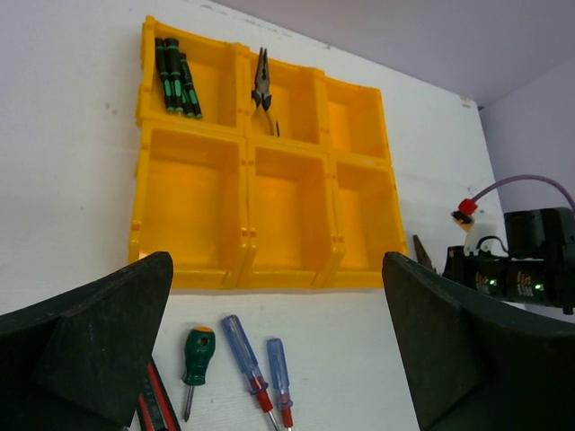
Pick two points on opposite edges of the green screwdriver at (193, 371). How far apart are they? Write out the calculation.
Actual size ≈ 8.9 cm
Edge pixels: (185, 406), (204, 327)
Apparent size = sqrt((204 - 185)^2 + (406 - 327)^2) = 81 px
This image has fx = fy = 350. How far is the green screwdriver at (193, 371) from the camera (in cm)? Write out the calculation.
Distance = focal length * actual size / apparent size = 350 * 8.9 / 81 = 38.5 cm
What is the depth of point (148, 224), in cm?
41.3
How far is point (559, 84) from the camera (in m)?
0.754
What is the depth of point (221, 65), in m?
0.508
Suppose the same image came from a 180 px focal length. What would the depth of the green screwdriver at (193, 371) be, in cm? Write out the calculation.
Distance = focal length * actual size / apparent size = 180 * 8.9 / 81 = 19.8 cm
